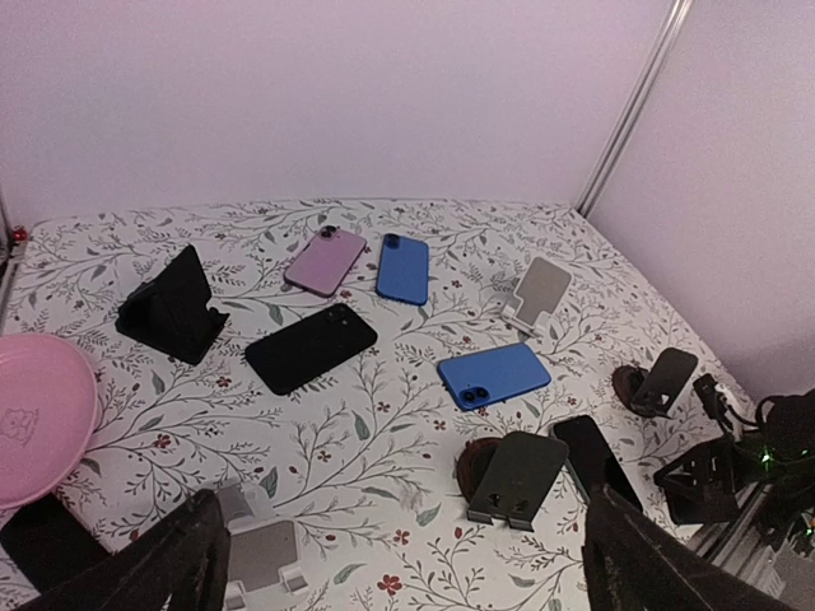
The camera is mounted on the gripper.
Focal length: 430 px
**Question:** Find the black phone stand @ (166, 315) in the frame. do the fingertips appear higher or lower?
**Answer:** Lower.

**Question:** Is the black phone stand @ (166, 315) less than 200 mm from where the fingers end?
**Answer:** No.

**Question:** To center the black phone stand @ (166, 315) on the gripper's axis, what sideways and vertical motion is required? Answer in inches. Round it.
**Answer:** 9 in left and 3 in down.

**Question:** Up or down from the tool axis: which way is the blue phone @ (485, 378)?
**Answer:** Down.

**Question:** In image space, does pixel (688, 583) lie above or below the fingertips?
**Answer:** Below.

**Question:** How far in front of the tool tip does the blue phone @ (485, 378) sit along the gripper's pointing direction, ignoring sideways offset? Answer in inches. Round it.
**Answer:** ~14 in.

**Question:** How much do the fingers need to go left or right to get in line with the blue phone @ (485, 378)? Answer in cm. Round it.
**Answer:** 10 cm right.

